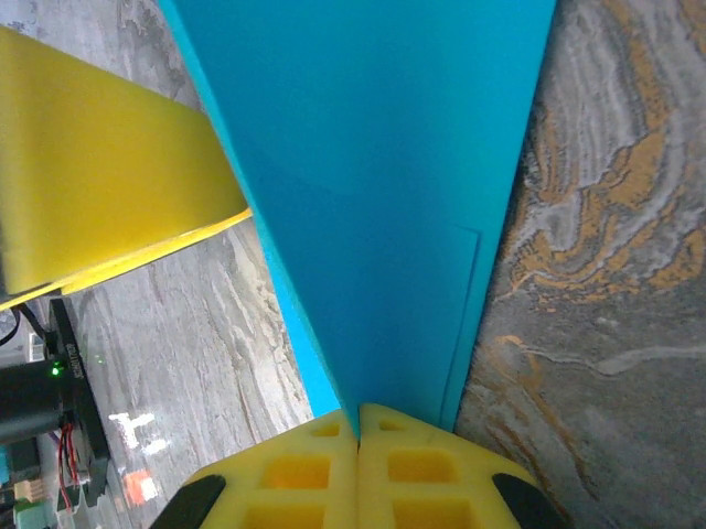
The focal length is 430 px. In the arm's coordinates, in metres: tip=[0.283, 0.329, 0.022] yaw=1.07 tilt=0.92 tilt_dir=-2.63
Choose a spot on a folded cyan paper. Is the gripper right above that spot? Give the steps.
Folded cyan paper: pixel (374, 164)
Going straight down, the gripper lands at: (379, 420)
Error right in the picture ~ 0.017 m
Error up in the picture ~ 0.053 m
Picture right, in the arm's axes = (cos(yaw), sin(yaw)) = (cos(1.07), sin(1.07)) = (0.480, 0.877)
Picture up, in the arm's axes = (-sin(yaw), cos(yaw)) = (-0.877, 0.480)
Move = error right * picture right + error up * picture up = 0.017 * (0.480, 0.877) + 0.053 * (-0.877, 0.480) = (-0.038, 0.040) m
Target = tip + move = (0.283, 0.329) + (-0.038, 0.040) = (0.245, 0.369) m
Distance to move = sqrt((-0.038)**2 + 0.040**2) = 0.055 m
Lined up (within 0.02 m)? 0.055 >= 0.02, so no
